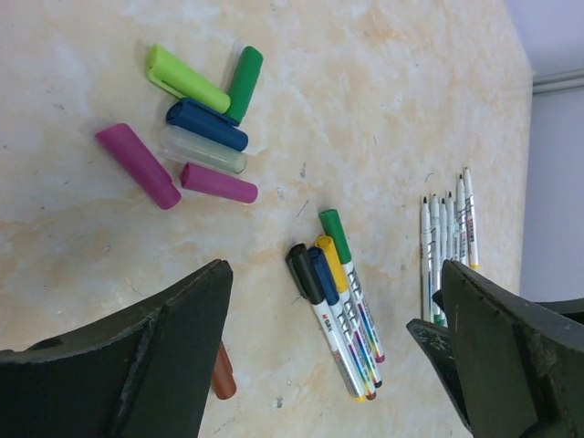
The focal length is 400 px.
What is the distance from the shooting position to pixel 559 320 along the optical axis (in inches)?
3.29

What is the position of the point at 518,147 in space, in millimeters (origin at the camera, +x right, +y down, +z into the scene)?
(400, -127, 653)

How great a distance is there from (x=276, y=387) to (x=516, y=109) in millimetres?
627

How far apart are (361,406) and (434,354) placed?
8.3cm

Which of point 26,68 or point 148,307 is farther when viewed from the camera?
point 26,68

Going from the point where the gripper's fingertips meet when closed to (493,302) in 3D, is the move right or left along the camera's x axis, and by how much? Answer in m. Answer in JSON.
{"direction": "right", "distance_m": 0.036}

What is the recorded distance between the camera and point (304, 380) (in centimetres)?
26.0

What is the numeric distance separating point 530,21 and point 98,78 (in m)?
0.70

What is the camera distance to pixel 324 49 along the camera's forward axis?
0.880 feet

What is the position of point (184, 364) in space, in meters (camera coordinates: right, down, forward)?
(-0.028, 0.039, 0.108)

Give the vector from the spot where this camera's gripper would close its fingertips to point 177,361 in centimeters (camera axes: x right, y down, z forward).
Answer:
(-4.5, 1.7, -4.5)

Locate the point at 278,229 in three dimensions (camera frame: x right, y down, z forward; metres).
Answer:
(-0.007, 0.006, 0.241)

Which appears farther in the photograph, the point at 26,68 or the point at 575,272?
the point at 575,272

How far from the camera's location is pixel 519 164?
65.5cm

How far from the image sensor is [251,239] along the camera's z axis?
225mm

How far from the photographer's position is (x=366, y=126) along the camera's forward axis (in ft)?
1.00

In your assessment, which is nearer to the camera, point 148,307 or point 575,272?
point 148,307

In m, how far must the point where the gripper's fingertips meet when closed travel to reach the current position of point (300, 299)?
0.11

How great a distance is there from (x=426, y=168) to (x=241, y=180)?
0.797ft

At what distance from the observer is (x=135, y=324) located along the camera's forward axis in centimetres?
9.0

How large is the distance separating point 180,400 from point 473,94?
19.64 inches

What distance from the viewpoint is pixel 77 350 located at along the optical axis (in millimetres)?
71

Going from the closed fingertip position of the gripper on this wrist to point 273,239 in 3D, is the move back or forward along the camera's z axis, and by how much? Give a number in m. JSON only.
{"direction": "forward", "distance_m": 0.090}

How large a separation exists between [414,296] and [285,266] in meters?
0.18

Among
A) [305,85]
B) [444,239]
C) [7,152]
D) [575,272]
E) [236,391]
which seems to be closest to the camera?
[7,152]

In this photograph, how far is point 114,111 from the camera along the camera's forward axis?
172 mm

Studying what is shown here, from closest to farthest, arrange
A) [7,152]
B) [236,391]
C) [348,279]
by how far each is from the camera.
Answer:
[7,152] → [236,391] → [348,279]
